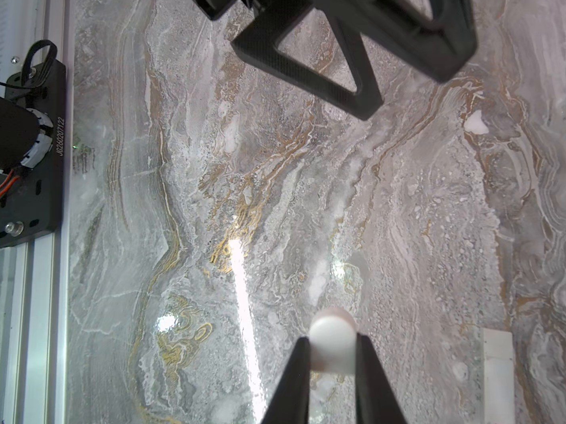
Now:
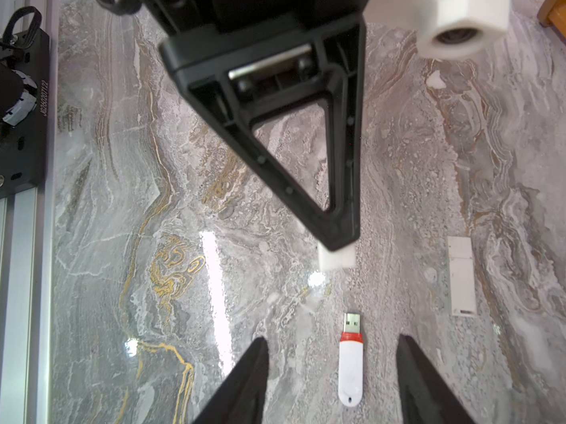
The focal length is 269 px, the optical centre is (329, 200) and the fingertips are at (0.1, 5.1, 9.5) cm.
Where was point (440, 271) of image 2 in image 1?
[472, 367]
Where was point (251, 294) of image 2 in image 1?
[258, 372]
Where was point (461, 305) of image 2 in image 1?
[496, 418]
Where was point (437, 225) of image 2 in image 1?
[470, 310]
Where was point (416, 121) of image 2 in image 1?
[450, 175]
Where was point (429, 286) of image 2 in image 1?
[458, 385]
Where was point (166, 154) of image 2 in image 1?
[175, 204]
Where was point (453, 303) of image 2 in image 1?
[487, 414]
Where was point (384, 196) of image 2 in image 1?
[408, 268]
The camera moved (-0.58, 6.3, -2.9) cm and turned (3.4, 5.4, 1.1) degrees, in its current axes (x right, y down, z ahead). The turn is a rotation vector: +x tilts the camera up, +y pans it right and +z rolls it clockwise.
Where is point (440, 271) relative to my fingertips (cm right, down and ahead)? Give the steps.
Match in image 1: (472, 367)
Lens distortion: small
Without the rotation = (472, 367) rotated by (-3.4, -5.4, -1.1) degrees = (449, 379)
Shift in y = 379 - 271 = 108 px
Pixels from centre = 379 - 200 = 179 px
Depth = (focal length * move down - pixels from centre * move ahead) / shift = (269 * 6.3 - 179 * (-2.9)) / 108 = (1694.7 - (-519.1)) / 108 = 2213.8 / 108 = 20.5 cm
Right of the camera ≈ 8.4 cm
Down from the camera ≈ 5.0 cm
Offset = (right, down, depth) - fingertips = (8.4, 5.0, 20.5) - (0.1, 5.1, 9.5) = (8.3, -0.1, 11.0) cm
Between the fingers? no
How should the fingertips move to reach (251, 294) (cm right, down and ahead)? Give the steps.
Match in image 1: (258, 372)
Lens distortion: small
Without the rotation = (258, 372) rotated by (-3.4, -5.4, -1.1) degrees = (230, 403)
Shift in y = 403 - 294 = 109 px
Pixels from centre = 403 - 200 = 203 px
Depth = (focal length * move down - pixels from centre * move ahead) / shift = (269 * 6.3 - 203 * (-2.9)) / 109 = (1694.7 - (-588.7)) / 109 = 2283.4 / 109 = 20.9 cm
Right of the camera ≈ -6.1 cm
Down from the camera ≈ 6.8 cm
Offset = (right, down, depth) - fingertips = (-6.1, 6.8, 20.9) - (0.1, 5.1, 9.5) = (-6.2, 1.7, 11.4) cm
Between the fingers? no
